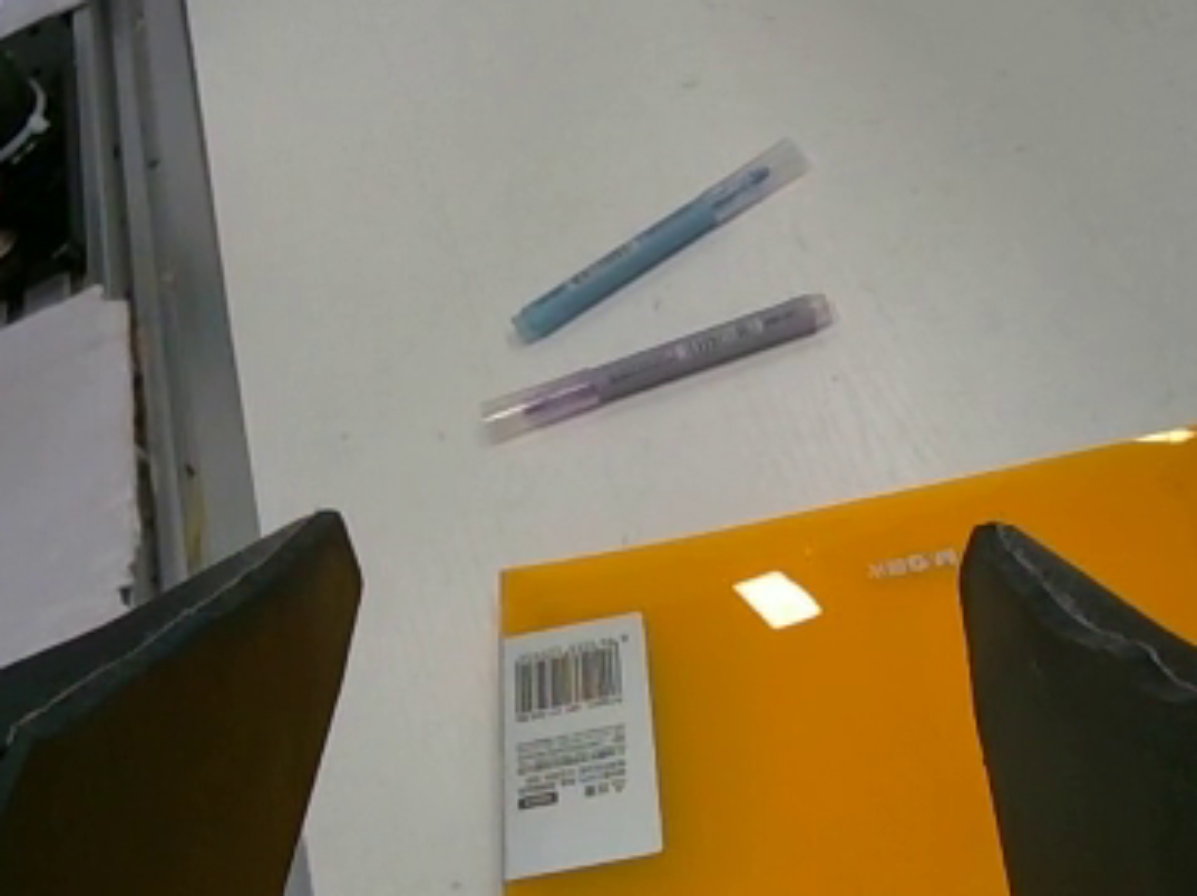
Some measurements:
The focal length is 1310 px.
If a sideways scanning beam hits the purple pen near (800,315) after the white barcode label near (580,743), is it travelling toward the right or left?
right
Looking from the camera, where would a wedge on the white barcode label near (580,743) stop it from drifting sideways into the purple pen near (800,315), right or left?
right
